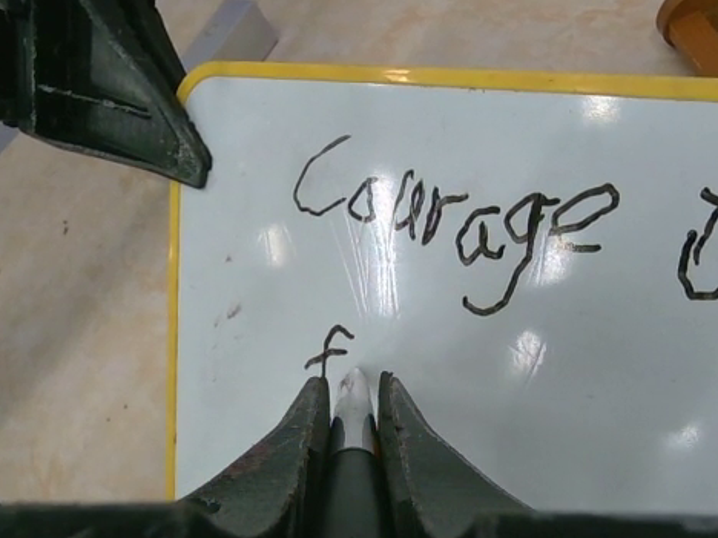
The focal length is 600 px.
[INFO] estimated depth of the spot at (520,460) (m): 0.196
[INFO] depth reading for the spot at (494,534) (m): 0.038
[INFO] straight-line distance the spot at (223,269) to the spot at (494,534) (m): 0.240
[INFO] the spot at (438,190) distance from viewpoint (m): 0.206
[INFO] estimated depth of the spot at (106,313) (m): 0.482
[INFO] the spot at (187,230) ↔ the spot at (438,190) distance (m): 0.127
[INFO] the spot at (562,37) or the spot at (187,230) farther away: spot at (562,37)
